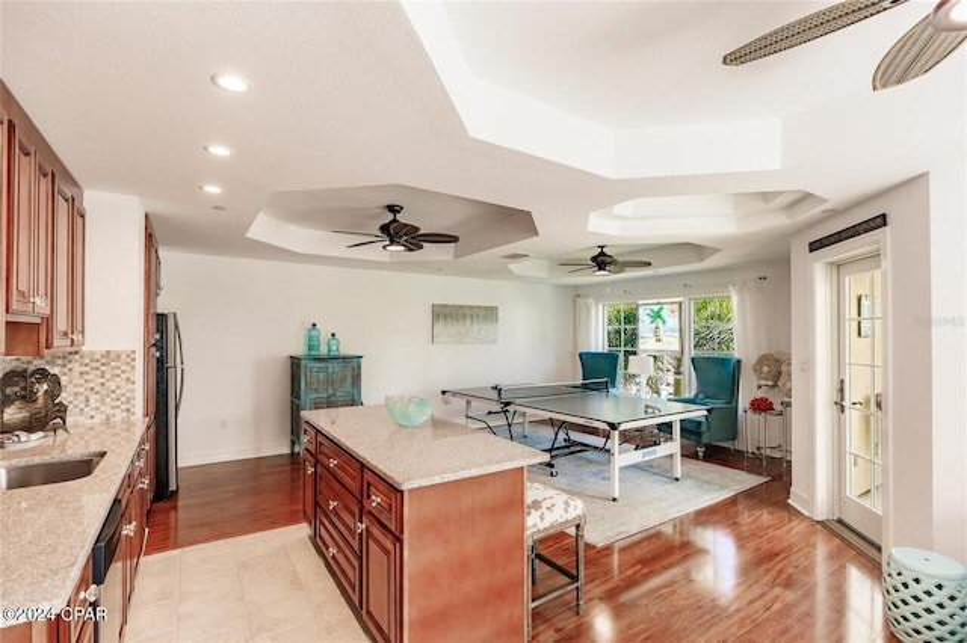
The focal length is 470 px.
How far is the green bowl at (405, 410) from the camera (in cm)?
271.7
